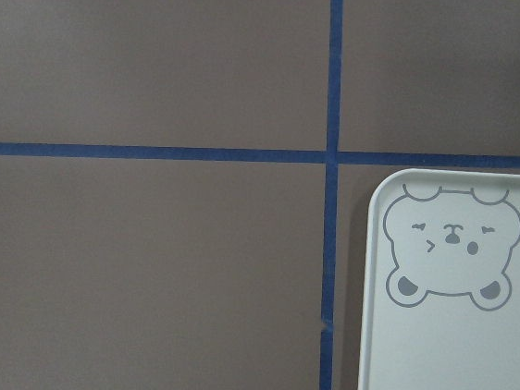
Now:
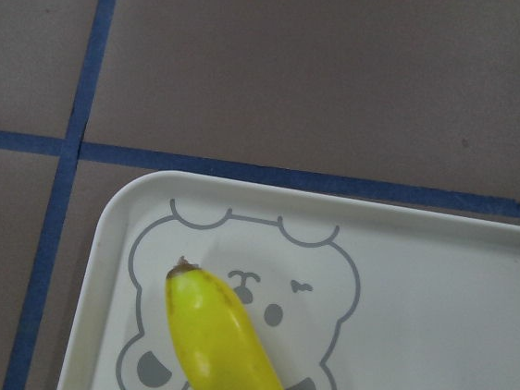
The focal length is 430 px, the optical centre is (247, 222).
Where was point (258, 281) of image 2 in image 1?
[462, 229]
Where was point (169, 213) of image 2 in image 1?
[403, 193]
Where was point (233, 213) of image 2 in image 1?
[443, 189]
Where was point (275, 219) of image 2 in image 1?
[469, 190]
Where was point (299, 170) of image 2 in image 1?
[480, 155]
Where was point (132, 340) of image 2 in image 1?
[393, 271]
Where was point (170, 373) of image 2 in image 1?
[417, 287]
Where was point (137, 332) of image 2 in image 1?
[395, 266]
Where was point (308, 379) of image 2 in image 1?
[495, 282]
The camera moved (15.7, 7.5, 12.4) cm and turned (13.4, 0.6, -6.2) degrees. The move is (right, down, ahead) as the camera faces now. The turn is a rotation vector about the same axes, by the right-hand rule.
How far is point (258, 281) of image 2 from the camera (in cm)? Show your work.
In image 1: (462, 229)
Lens distortion: small
Corrected for the turn = (462, 229) rotated by (-13.4, -0.6, 6.2) degrees = (457, 356)
Shift in x = 457 - 258 = 199 px
Pixels from centre = 457 - 247 = 210 px
Depth = (focal length * move right - pixels from centre * move ahead) / shift = (430 * 15.7 - 210 * 12.4) / 199 = (6751 - 2604) / 199 = 4147 / 199 = 20.8 cm
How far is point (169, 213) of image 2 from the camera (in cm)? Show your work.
In image 1: (403, 193)
Lens distortion: small
Corrected for the turn = (403, 193) rotated by (-13.4, -0.6, 6.2) degrees = (397, 311)
Shift in x = 397 - 169 = 228 px
Pixels from centre = 397 - 247 = 150 px
Depth = (focal length * move right - pixels from centre * move ahead) / shift = (430 * 15.7 - 150 * 12.4) / 228 = (6751 - 1860) / 228 = 4891 / 228 = 21.5 cm
